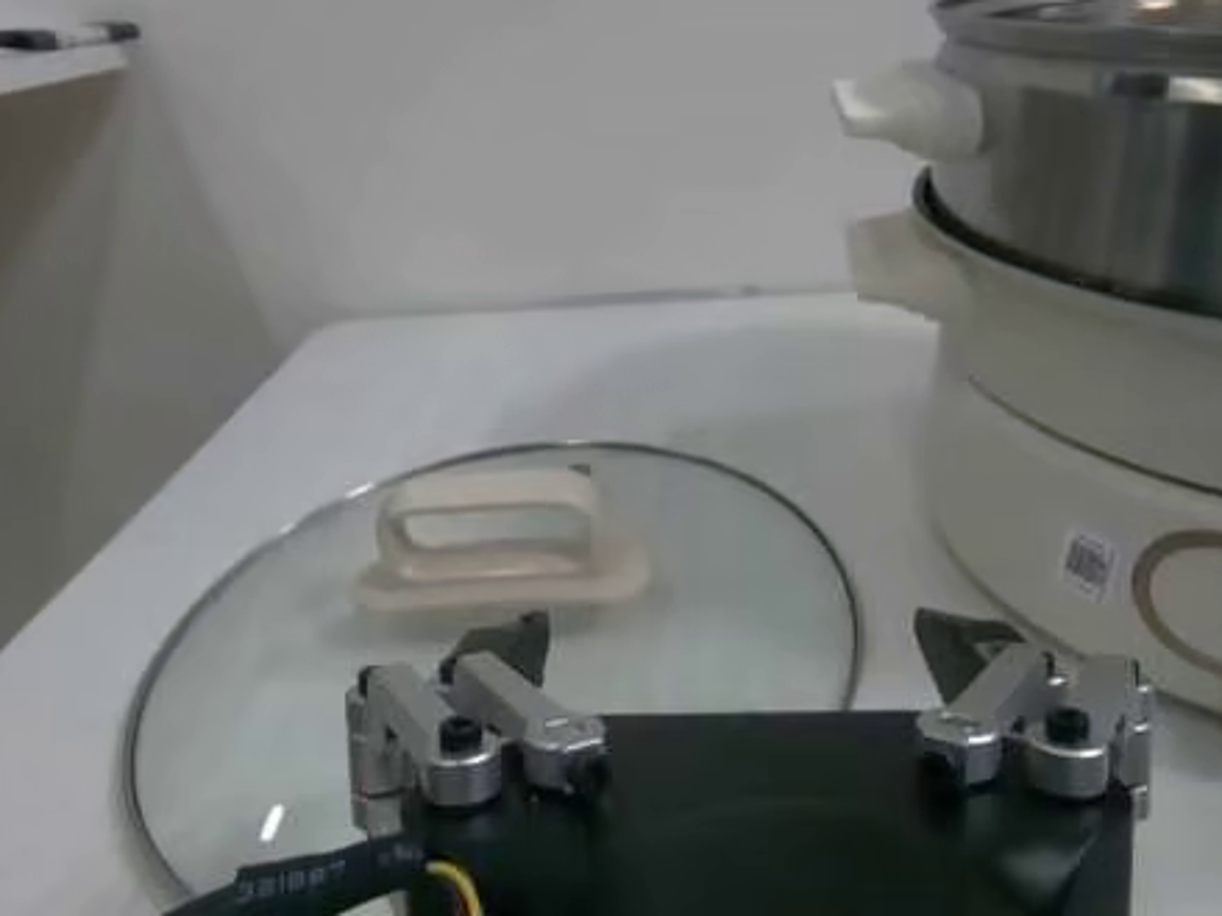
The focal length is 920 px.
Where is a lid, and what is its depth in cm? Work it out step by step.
Location: (719, 630)
Opposite edges: (126, 733), (819, 533)
Apparent span = √((819 - 126)² + (733 - 533)²) = 721 px
Physical span ≈ 29.6 cm
Depth = focal length × physical span / apparent span = 920 × 29.6 / 721 = 37.8 cm
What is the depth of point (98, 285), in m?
0.718
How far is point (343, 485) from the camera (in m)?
0.506
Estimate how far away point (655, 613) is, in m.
0.387
